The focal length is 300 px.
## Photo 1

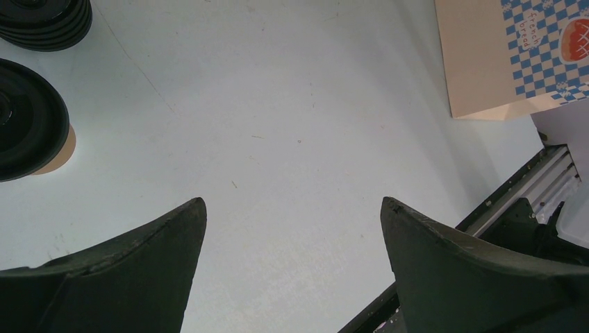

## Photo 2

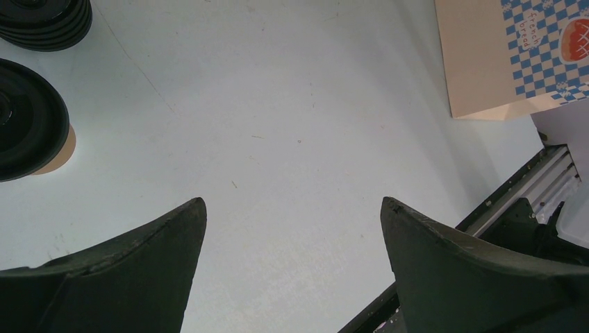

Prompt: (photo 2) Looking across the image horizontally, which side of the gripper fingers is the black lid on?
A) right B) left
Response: B)

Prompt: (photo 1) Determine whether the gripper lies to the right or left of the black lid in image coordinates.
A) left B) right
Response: B)

